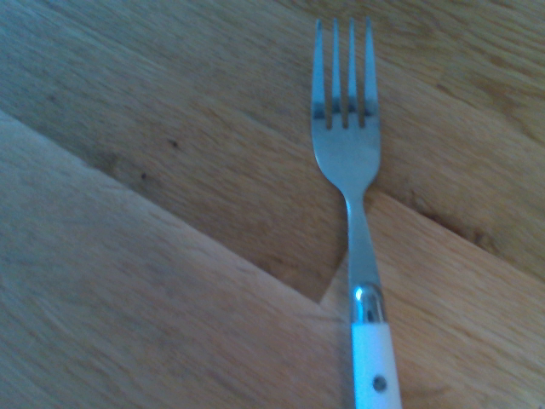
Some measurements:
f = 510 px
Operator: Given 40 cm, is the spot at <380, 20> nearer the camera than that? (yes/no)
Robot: yes
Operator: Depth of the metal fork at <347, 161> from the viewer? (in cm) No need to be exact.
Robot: It's roughly 22 cm from the lens.
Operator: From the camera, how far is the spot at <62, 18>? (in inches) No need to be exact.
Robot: Maybe 9 in.
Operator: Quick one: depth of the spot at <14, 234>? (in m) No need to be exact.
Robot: Somewhere near 0.21 m.
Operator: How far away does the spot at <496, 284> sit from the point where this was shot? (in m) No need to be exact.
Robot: It's 0.21 m away.
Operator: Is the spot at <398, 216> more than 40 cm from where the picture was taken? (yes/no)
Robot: no
